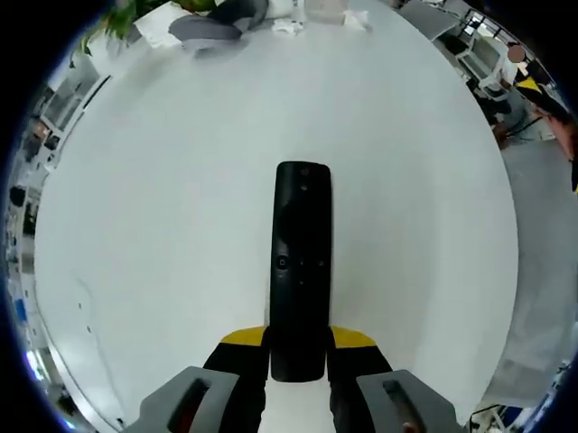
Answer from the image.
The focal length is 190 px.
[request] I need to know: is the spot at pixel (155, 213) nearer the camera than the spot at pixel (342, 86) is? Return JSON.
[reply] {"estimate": true}
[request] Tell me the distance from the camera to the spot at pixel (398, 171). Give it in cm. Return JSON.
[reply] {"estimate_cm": 13.7}
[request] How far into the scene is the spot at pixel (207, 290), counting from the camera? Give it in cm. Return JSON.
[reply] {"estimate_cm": 12.1}
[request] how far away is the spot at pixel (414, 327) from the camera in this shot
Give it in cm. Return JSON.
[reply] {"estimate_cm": 12.1}
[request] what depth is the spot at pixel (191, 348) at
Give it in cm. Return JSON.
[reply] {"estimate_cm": 11.4}
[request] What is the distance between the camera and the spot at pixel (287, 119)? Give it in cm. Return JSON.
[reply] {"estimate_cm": 14.0}
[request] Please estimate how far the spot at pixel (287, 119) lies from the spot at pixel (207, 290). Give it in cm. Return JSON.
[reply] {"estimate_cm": 14.8}
